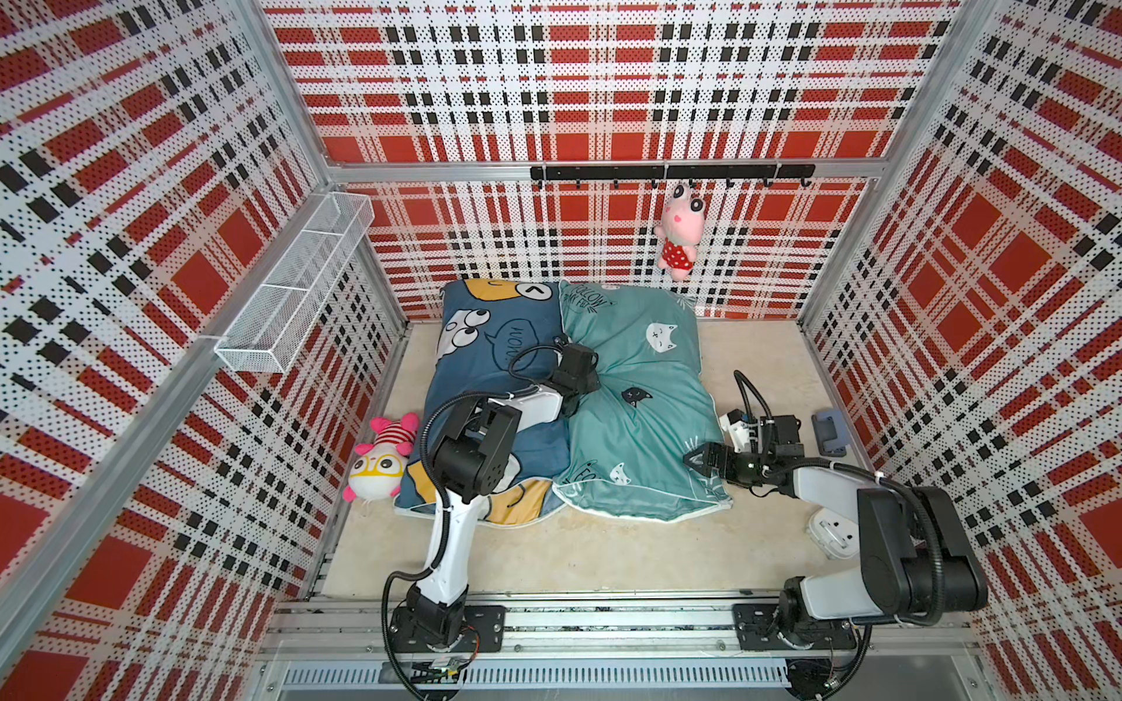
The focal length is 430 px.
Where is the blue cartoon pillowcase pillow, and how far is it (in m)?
(494, 335), 0.997 m
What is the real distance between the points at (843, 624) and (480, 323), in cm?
93.3
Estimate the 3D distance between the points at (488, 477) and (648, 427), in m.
0.420
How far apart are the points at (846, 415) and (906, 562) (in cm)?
72.6
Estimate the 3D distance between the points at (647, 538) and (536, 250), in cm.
74.0
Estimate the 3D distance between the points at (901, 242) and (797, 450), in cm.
52.7
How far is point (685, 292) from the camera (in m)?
1.234
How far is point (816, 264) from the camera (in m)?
1.131
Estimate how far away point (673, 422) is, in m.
0.915
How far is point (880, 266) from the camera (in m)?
0.964
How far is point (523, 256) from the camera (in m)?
1.131
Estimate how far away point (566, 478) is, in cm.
86.8
